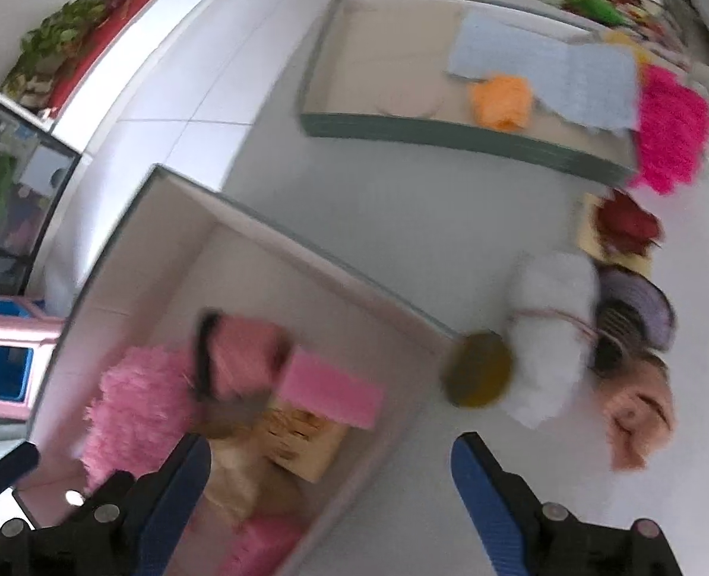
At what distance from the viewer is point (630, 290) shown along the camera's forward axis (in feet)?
0.673

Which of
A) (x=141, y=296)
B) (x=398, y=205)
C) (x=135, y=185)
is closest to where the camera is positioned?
(x=141, y=296)

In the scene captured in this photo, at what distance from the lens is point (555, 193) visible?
27.4 cm

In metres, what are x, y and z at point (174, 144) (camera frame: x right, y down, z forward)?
(-0.607, -0.522, 1.090)

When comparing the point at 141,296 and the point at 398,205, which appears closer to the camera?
the point at 141,296

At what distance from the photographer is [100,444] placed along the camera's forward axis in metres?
0.191

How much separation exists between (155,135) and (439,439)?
4.466 feet

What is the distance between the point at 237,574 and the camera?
0.180 metres

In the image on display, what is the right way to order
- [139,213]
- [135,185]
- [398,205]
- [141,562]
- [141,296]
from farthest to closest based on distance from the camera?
[135,185] → [398,205] → [141,296] → [139,213] → [141,562]

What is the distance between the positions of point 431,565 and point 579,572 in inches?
8.63

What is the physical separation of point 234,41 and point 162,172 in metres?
1.455

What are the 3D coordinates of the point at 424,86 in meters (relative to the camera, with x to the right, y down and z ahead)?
(0.070, -0.199, 0.315)

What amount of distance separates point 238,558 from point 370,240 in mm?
249

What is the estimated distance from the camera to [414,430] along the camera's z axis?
0.239m

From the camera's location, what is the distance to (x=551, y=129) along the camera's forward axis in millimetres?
279

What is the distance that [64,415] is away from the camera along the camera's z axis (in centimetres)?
19.5

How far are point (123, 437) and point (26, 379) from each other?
1.140m

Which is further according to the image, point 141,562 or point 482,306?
point 482,306

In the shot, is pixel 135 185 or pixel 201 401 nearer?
pixel 201 401

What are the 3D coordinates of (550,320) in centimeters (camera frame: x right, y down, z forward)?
(11.8, 1.6, 19.7)

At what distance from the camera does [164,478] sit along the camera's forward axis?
2.92 inches

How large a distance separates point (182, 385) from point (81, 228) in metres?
1.255

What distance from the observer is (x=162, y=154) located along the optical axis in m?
1.084
